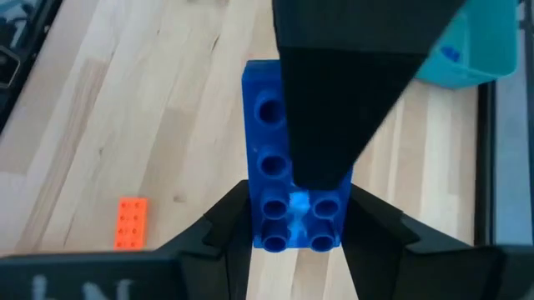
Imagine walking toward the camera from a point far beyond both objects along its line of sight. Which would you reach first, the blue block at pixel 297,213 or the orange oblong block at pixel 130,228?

the orange oblong block

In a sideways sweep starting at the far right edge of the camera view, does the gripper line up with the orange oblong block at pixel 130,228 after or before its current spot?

after

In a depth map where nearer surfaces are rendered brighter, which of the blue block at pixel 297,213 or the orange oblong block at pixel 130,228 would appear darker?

the orange oblong block

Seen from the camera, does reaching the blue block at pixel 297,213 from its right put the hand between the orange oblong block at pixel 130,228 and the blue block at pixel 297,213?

no

